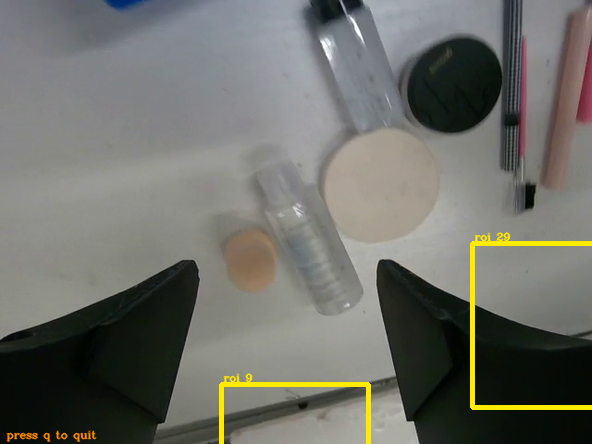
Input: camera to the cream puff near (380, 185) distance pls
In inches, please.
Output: 10.9 inches
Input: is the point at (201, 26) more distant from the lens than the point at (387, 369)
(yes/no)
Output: no
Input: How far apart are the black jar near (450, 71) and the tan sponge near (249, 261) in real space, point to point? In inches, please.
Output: 7.2 inches
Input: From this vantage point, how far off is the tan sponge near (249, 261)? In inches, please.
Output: 9.7 inches
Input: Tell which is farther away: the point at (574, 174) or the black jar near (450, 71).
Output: the point at (574, 174)
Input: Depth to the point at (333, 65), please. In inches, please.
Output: 9.2 inches
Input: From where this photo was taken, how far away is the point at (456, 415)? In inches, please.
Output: 2.9 inches
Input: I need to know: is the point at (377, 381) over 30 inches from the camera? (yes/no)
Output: no
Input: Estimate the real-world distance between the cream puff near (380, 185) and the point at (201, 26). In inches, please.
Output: 6.5 inches
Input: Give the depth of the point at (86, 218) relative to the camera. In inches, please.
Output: 10.5 inches
